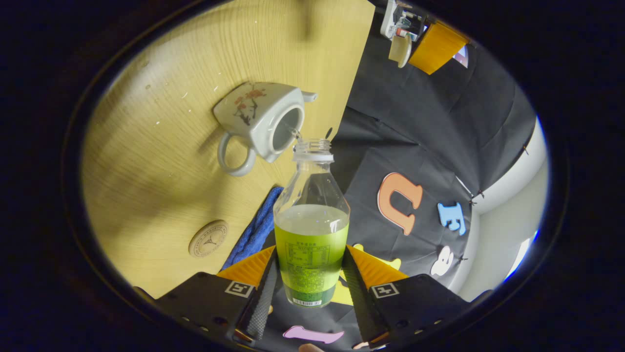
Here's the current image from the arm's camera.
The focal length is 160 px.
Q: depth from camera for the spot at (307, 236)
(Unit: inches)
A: 3.7 in
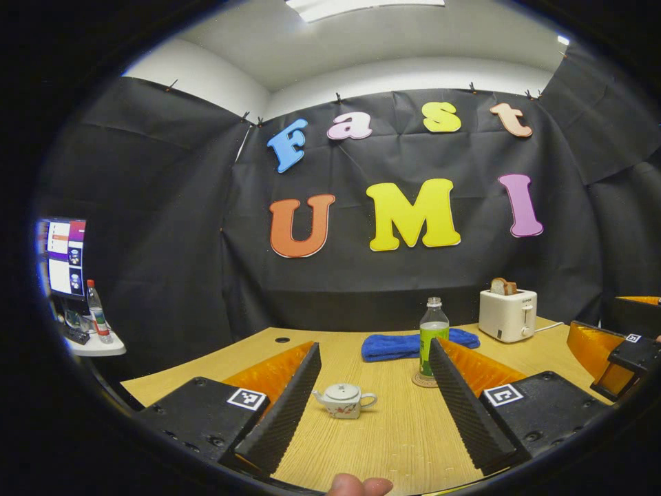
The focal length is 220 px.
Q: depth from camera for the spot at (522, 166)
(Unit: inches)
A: 23.3 in
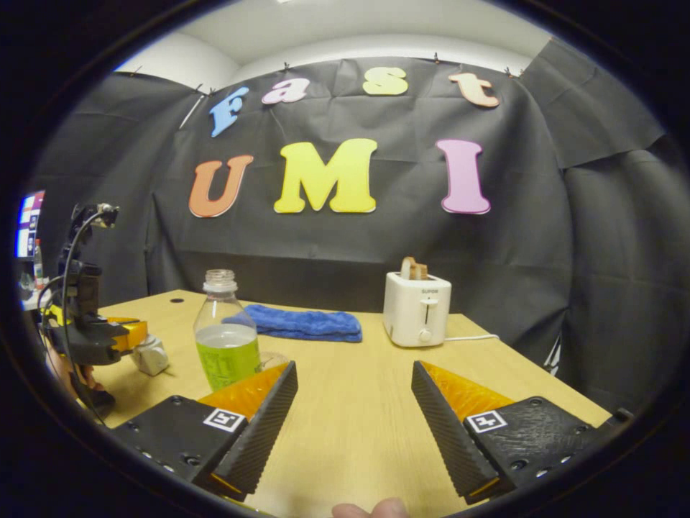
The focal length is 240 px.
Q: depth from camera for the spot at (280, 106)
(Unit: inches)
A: 32.4 in
